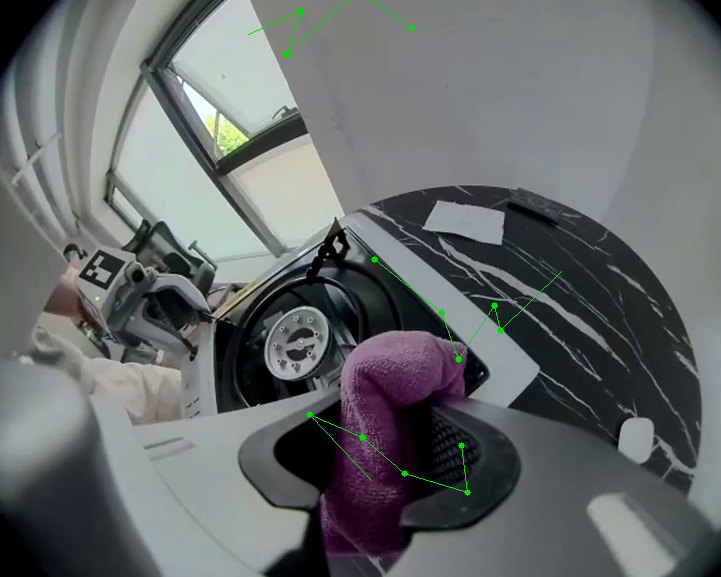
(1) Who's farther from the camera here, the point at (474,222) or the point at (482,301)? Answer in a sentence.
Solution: The farther one is the point at (474,222).
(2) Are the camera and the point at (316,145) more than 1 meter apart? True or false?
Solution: false
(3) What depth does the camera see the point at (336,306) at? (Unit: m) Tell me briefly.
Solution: Close to 0.165 meters.
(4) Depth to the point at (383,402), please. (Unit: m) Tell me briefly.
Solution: Around 0.075 meters.
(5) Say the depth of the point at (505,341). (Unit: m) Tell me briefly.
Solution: About 0.103 meters from the camera.
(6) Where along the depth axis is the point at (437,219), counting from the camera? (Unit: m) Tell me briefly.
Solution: 0.308 meters from the camera.
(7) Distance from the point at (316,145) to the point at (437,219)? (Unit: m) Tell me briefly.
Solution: Straight line: 0.494 meters.
